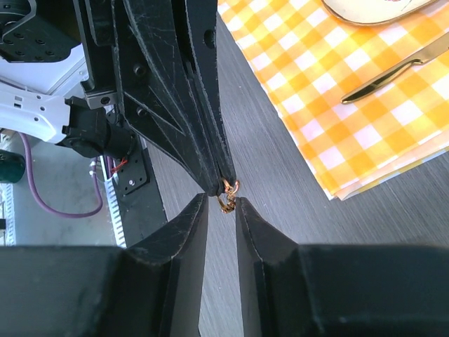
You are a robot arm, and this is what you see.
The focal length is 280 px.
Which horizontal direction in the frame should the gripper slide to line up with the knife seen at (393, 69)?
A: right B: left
A: right
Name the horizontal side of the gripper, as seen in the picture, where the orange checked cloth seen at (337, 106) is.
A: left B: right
B: right
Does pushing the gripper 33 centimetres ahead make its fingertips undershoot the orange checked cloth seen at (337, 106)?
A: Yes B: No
B: No
